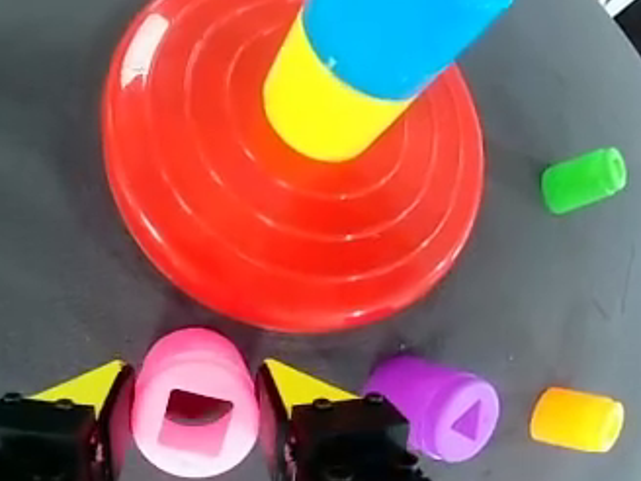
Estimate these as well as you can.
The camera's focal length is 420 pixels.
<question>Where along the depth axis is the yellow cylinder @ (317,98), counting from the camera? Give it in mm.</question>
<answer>119 millimeters.</answer>
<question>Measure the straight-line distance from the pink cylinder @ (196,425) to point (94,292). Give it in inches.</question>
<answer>3.0 inches.</answer>
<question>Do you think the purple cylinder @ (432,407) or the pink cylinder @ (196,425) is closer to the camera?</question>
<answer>The pink cylinder.</answer>
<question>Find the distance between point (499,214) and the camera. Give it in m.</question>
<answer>0.208 meters.</answer>
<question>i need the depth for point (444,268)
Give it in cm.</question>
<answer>16.2 centimeters.</answer>
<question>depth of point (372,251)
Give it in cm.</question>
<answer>15.1 centimeters.</answer>
